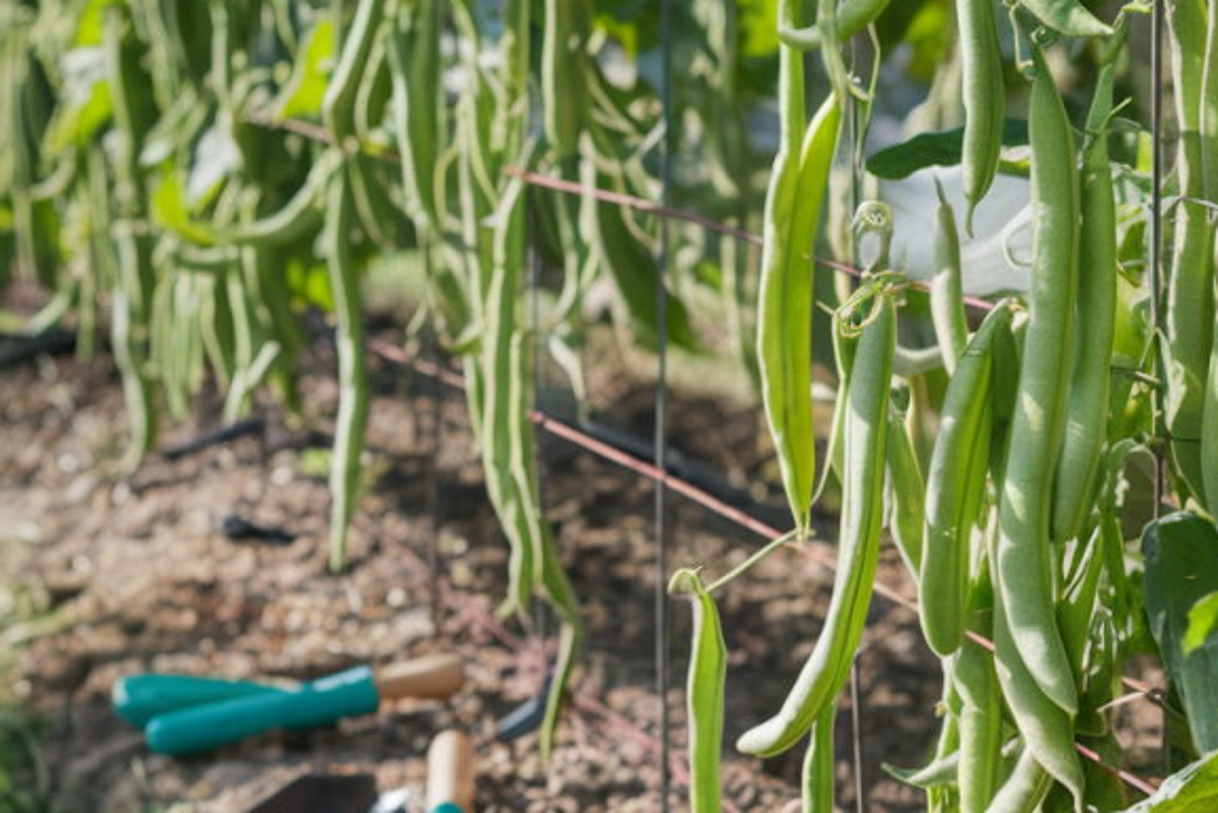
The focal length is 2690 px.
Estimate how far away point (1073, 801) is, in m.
1.035
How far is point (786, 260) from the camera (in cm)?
104.1
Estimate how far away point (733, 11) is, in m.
1.833
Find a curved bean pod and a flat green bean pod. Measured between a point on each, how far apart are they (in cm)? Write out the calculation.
Curved bean pod: at (1043, 402), depth: about 91.7 cm
Flat green bean pod: at (853, 522), depth: about 96.2 cm
Gap across the image: about 7.4 cm
Depth gap = 96.2 - 91.7 = 4.5 cm
Distance = sqrt(gap across the image^2 + depth gap^2) = sqrt(7.4^2 + 4.5^2) = 8.7 cm
